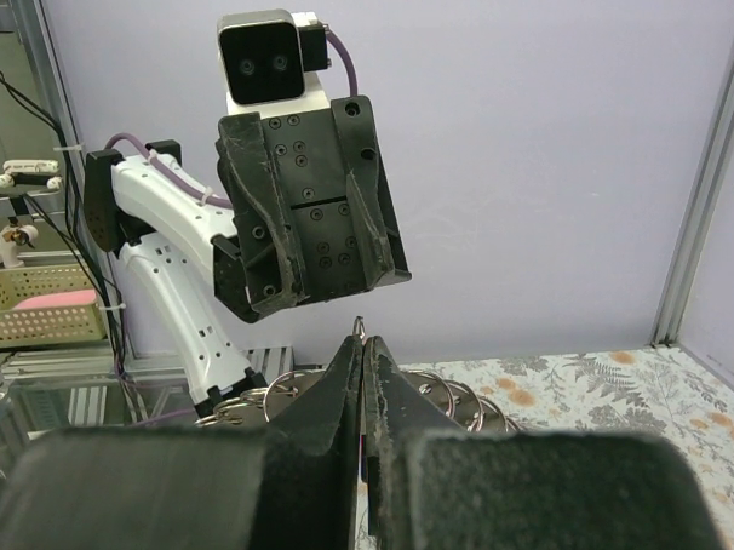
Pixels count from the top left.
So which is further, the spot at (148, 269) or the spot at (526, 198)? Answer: spot at (526, 198)
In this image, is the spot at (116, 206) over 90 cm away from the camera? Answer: nope
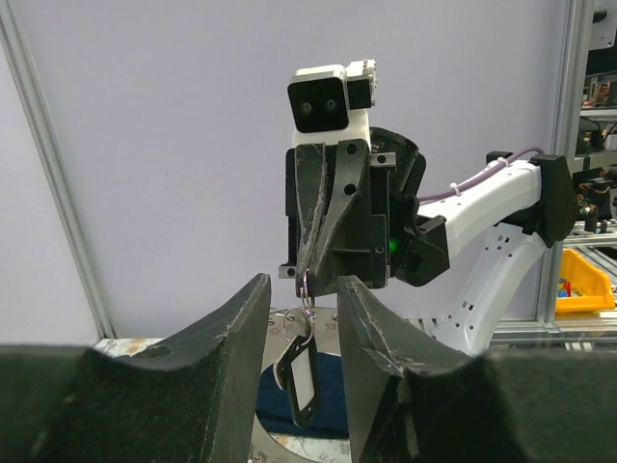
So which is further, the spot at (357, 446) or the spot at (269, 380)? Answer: spot at (269, 380)
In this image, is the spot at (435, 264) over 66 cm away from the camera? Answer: nope
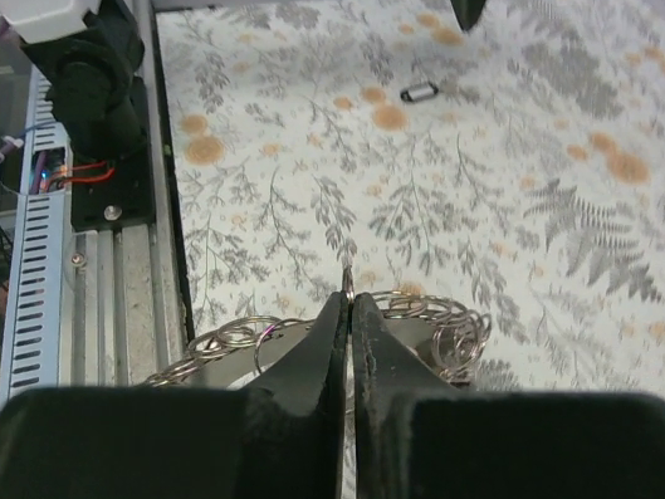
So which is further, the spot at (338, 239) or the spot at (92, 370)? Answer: spot at (338, 239)
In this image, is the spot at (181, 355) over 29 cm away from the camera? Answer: yep
